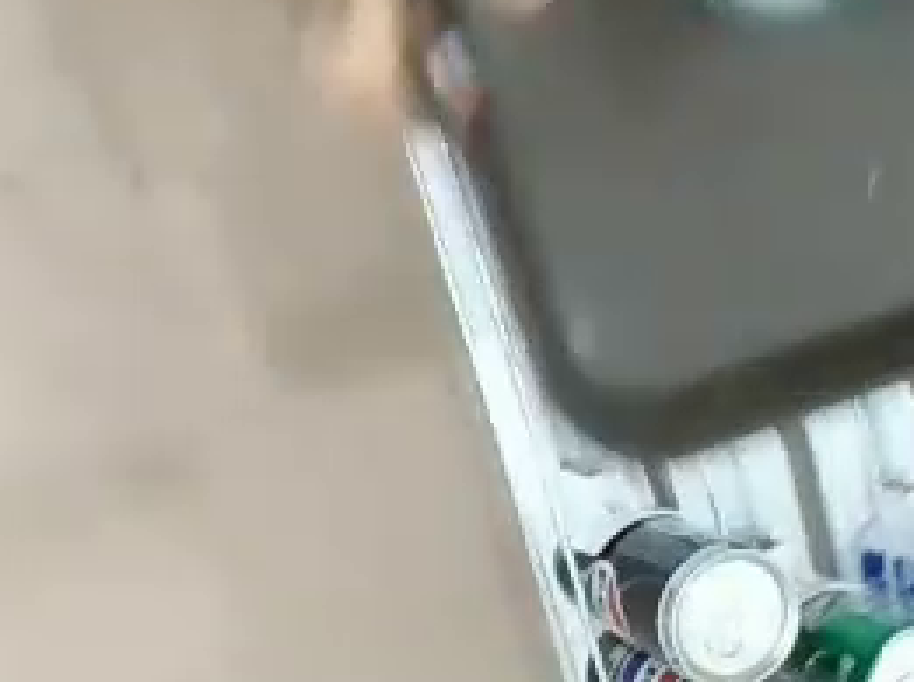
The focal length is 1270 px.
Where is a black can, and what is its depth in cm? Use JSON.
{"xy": [691, 599], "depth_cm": 46.4}
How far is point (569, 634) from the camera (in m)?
0.60
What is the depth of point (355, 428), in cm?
56.2
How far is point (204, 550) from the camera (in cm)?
54.8
